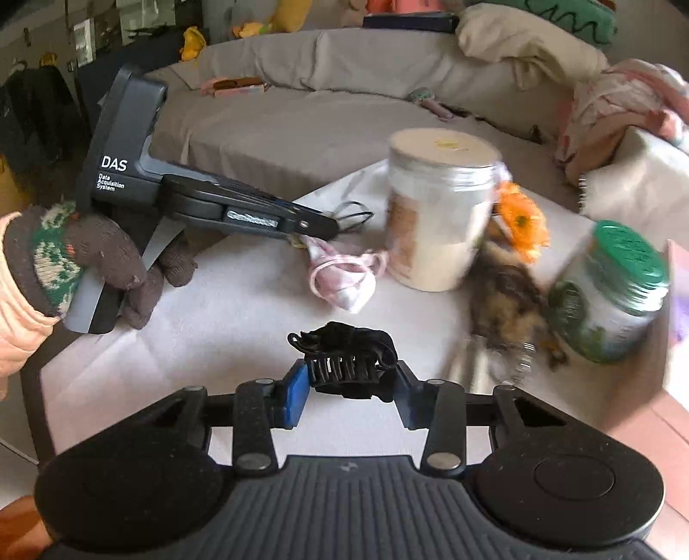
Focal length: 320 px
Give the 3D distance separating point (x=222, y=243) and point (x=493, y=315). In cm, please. 23.2cm
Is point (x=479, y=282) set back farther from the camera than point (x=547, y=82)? nope
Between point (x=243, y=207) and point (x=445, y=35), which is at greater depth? point (x=445, y=35)
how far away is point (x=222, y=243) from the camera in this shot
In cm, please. 27.5cm
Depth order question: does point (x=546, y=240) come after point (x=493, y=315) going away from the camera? yep
